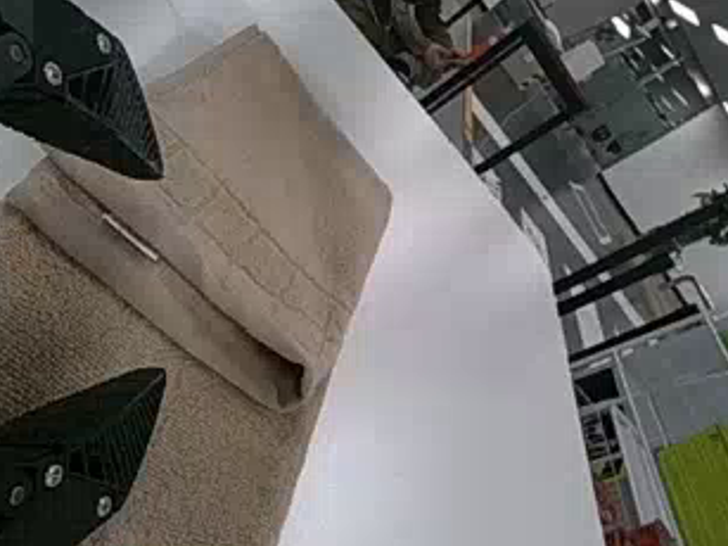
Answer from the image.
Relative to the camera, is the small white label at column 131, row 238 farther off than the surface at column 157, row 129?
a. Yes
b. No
b.
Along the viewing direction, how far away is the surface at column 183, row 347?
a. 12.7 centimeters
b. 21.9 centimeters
b.
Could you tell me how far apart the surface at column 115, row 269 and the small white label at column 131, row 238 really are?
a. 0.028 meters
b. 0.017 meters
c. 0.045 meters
b.
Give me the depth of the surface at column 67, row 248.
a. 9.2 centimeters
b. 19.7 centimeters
b.
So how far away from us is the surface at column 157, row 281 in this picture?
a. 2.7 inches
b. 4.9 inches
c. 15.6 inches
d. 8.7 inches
d.
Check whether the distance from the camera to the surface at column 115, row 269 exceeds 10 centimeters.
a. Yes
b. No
a.
